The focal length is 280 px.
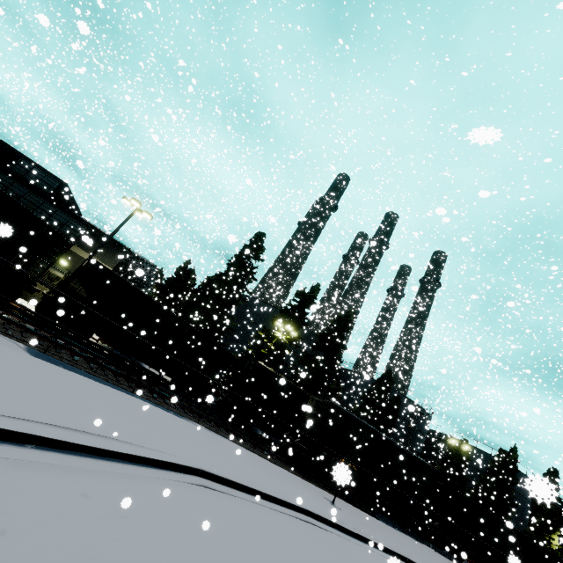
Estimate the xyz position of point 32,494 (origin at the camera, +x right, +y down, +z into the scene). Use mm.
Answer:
(-3507, 3000, 3959)

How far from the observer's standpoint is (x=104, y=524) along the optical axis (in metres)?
4.23

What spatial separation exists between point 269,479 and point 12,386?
9819 millimetres

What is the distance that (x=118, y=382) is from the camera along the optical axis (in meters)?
12.7

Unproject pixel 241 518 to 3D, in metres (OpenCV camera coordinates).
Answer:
(-1.03, 6.12, 7.27)

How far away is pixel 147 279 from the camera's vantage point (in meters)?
36.3

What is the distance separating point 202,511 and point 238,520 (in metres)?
1.24

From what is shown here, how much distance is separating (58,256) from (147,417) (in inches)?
423

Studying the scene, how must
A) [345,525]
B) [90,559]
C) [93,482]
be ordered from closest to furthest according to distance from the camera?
[90,559] → [93,482] → [345,525]

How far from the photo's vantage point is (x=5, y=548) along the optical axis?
3.04 meters

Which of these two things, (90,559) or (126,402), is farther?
(126,402)

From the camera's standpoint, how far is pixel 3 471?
4055 mm

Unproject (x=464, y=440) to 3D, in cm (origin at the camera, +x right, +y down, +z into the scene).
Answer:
(2523, 2184, 3872)

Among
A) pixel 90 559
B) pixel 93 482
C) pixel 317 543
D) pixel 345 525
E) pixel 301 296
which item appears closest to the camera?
pixel 90 559

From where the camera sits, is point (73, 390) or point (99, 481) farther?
point (73, 390)

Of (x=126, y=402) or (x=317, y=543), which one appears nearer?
(x=317, y=543)

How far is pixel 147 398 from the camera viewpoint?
45.1 feet

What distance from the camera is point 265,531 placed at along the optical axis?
7.36 metres

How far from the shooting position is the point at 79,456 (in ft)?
17.9

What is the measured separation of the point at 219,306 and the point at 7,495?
2922cm

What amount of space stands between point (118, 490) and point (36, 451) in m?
1.58

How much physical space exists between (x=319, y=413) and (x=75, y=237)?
24617 mm

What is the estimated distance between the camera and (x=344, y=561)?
28.4 feet
